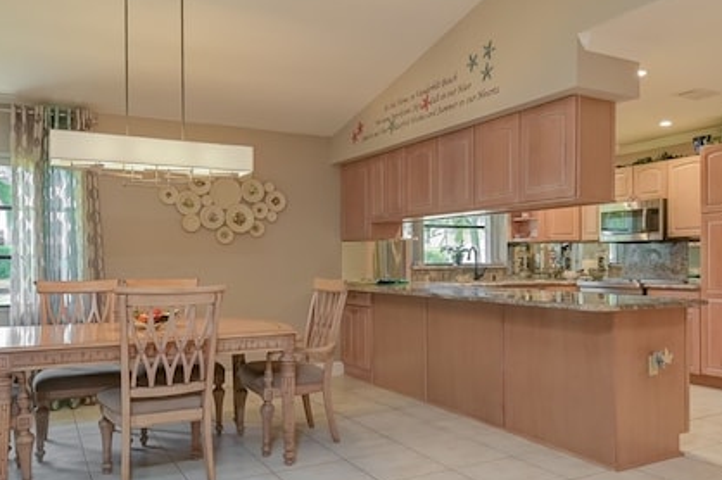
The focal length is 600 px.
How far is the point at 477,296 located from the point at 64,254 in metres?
3.35

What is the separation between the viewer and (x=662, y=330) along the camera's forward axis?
11.4 feet

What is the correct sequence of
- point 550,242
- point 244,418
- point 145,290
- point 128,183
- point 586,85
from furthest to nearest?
point 550,242
point 128,183
point 244,418
point 586,85
point 145,290

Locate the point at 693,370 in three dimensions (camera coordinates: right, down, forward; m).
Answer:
(3.03, 1.19, 5.36)

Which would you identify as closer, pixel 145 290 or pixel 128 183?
pixel 145 290

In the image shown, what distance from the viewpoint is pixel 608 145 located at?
3805 mm

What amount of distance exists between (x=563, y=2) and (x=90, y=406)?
182 inches

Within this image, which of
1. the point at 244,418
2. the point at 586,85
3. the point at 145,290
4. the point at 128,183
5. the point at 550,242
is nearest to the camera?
the point at 145,290

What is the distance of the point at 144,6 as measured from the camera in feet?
12.7

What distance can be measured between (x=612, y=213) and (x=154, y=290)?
4.85 meters

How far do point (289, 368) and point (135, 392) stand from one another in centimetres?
86

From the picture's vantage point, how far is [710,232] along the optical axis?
520cm

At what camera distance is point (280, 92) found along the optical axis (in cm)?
521

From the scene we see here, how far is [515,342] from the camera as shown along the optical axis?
13.0 feet

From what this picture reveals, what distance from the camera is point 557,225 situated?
6.52 m

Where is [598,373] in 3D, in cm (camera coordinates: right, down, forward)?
(134, 76, 334)

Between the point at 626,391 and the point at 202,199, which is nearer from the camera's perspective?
the point at 626,391

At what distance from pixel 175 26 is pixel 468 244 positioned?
12.7ft

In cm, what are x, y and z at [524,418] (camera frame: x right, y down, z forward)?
(106, 116, 385)

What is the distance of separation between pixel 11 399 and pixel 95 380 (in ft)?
2.34

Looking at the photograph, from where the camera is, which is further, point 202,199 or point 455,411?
point 202,199

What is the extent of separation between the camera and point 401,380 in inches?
204

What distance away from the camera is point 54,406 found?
484cm
